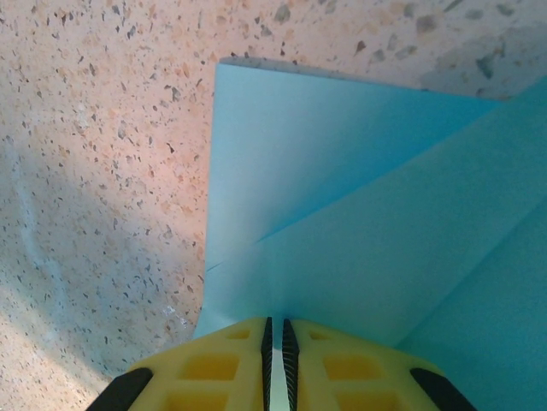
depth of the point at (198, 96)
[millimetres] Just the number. 87
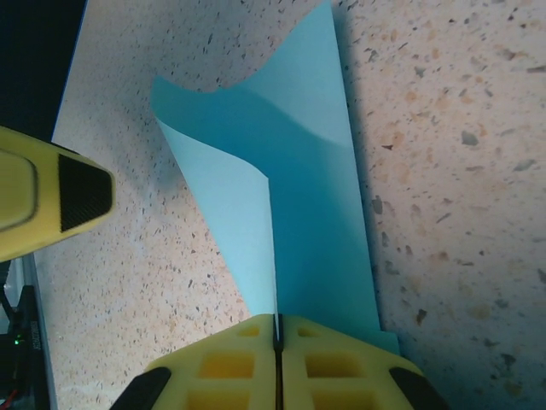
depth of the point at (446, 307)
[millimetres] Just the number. 74
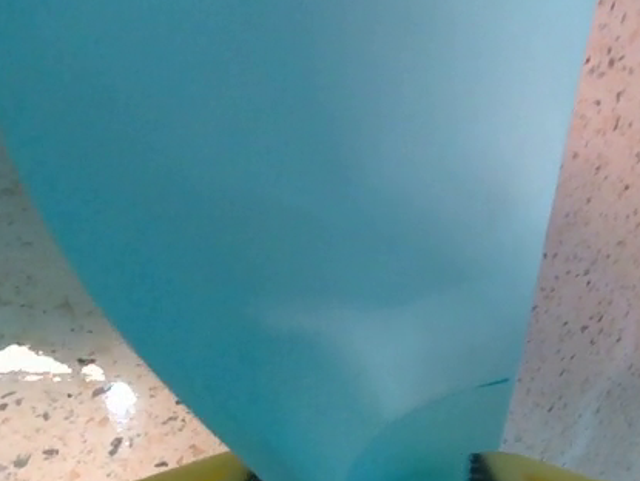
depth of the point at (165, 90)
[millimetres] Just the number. 96
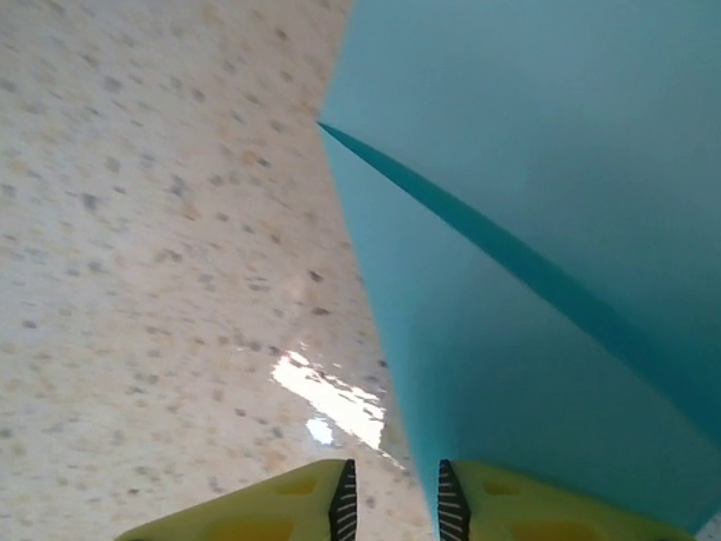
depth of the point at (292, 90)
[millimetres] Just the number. 114
